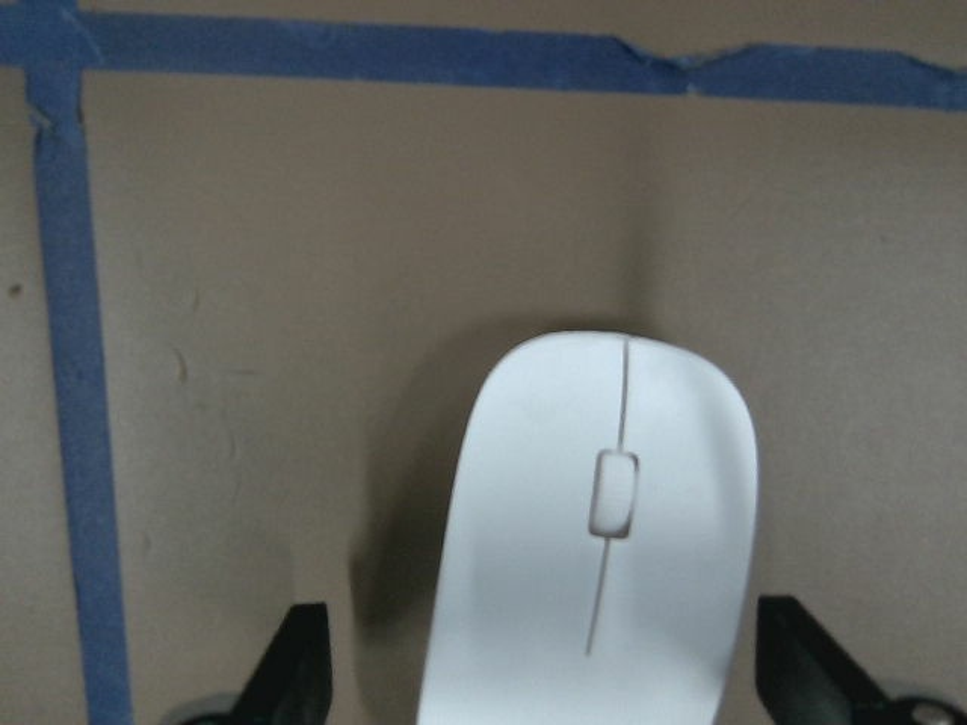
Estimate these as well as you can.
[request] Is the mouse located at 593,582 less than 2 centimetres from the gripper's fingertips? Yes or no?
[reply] No.
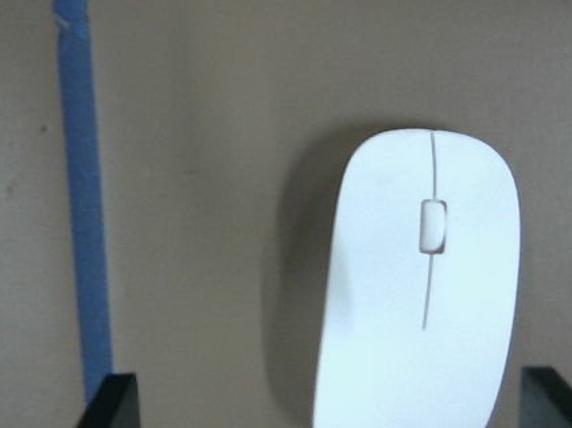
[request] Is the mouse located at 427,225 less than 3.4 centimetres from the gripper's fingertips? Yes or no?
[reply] No.
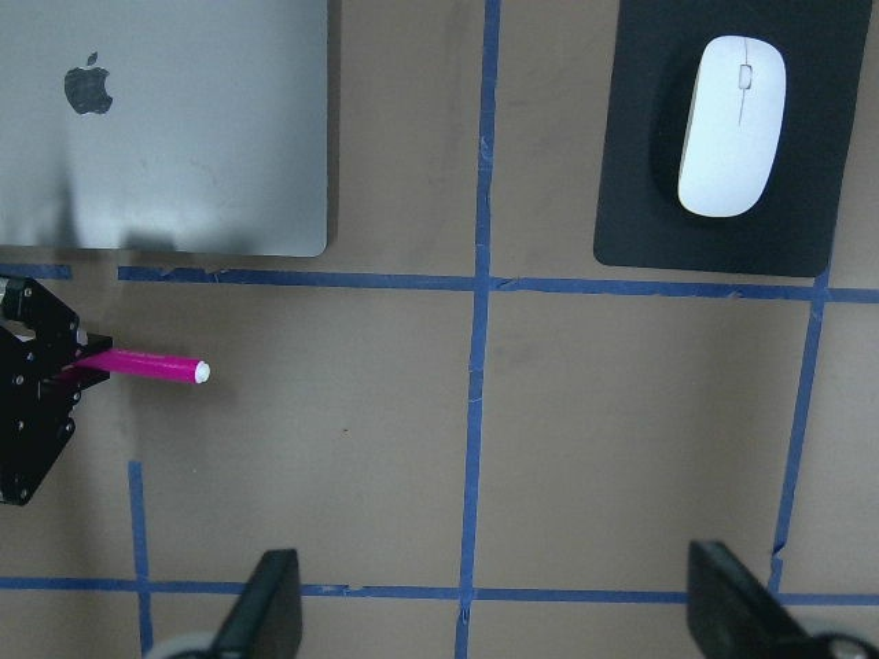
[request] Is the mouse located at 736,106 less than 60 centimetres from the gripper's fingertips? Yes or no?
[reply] Yes.
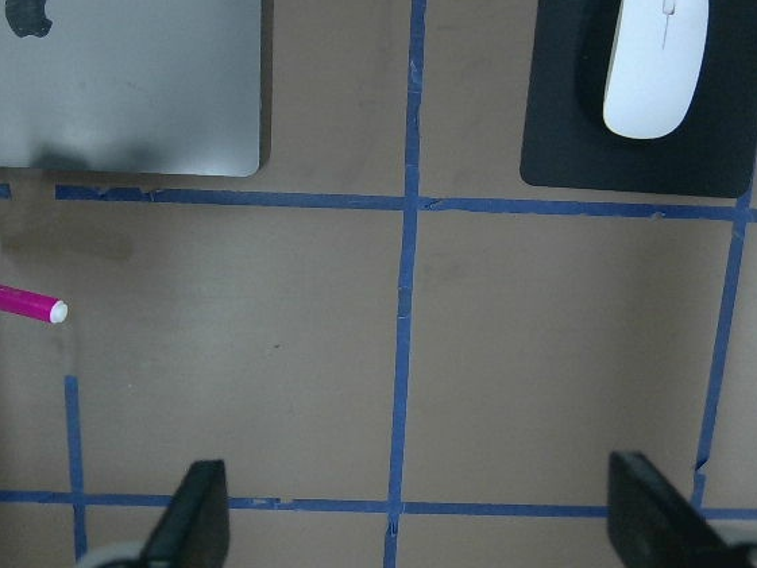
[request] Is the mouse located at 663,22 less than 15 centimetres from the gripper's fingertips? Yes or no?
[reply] No.
